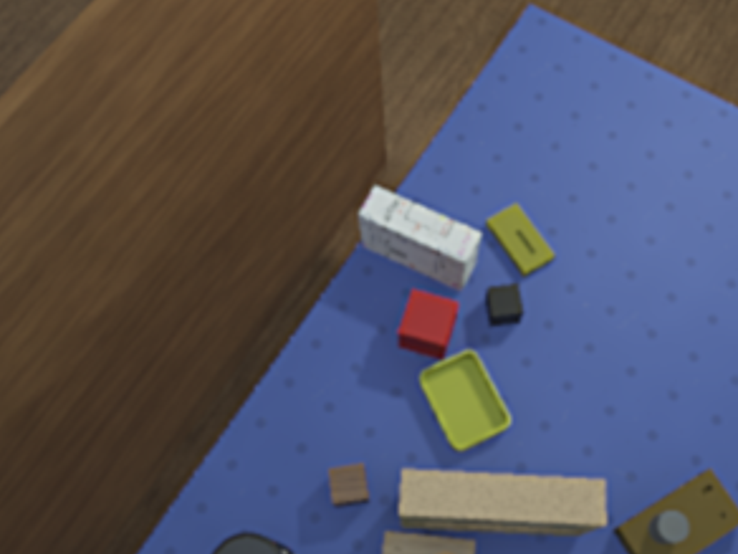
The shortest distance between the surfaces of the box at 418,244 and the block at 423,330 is 3.3 centimetres.
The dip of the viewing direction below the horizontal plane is 66 degrees.
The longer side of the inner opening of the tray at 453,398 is 8.7 centimetres.
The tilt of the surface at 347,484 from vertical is 89 degrees.
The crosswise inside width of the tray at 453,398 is 6.2 centimetres.
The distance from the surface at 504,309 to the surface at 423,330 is 9.4 centimetres.
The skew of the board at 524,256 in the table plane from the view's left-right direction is 60 degrees.
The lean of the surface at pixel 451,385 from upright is 90 degrees.
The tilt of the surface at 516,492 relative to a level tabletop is 0 degrees.
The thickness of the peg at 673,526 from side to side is 3.0 centimetres.
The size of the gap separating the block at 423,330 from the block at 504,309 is 3.5 centimetres.
